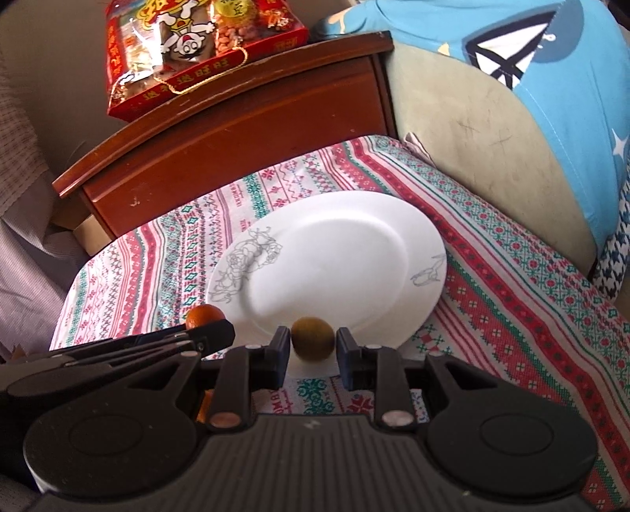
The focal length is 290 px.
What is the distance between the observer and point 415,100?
0.32 m

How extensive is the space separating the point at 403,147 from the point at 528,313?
29.1 centimetres

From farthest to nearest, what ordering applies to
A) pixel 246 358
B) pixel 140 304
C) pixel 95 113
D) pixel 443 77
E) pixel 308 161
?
pixel 95 113
pixel 308 161
pixel 140 304
pixel 443 77
pixel 246 358

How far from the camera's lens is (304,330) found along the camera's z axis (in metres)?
0.14

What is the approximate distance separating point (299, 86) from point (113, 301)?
36.4cm

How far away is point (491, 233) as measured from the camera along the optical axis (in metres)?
0.21

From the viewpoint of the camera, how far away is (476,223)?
226 millimetres

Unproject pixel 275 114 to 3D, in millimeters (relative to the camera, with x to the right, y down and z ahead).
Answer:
(-46, -188, 332)

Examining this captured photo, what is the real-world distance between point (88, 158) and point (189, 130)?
14.1 cm

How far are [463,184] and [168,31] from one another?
0.53 meters

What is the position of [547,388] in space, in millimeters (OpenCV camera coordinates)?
(142, 75, 121)

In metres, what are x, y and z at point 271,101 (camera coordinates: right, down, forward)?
(-0.050, -0.201, 0.319)

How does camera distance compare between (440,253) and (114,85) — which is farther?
(114,85)

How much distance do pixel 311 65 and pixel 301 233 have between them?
209mm

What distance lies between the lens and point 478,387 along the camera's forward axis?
6.8cm

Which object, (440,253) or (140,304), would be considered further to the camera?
(140,304)

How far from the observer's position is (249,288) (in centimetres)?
25.6

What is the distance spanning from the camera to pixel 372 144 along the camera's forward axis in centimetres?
37.8

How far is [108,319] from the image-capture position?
11.56 inches

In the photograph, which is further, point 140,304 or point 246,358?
point 140,304

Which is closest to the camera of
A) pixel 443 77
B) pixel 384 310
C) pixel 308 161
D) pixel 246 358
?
pixel 246 358

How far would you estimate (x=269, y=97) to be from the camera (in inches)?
12.41

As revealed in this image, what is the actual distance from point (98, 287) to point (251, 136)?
1.026ft
